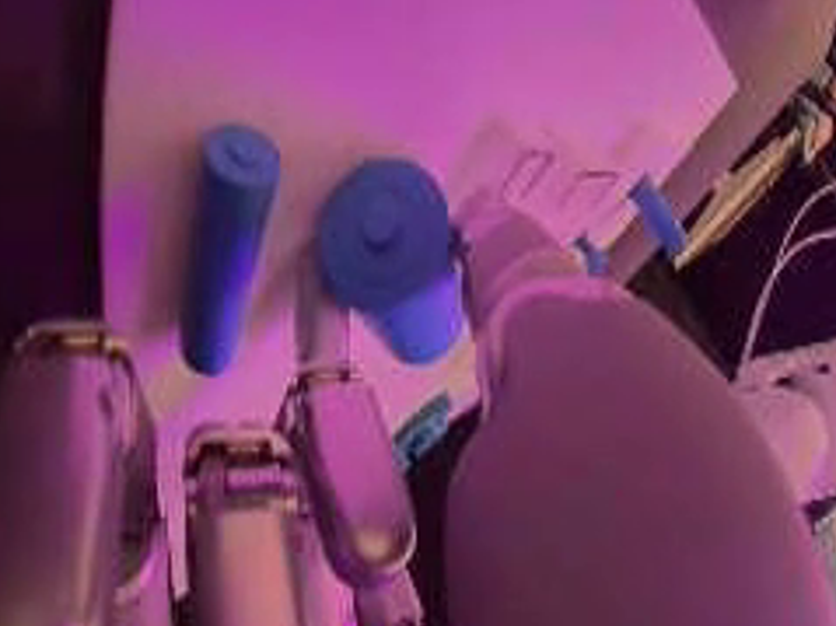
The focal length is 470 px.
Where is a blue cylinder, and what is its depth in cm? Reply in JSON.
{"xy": [229, 236], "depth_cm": 8.7}
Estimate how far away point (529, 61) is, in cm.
12.5
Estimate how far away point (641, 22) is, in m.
0.145
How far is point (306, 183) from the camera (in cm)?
10.6
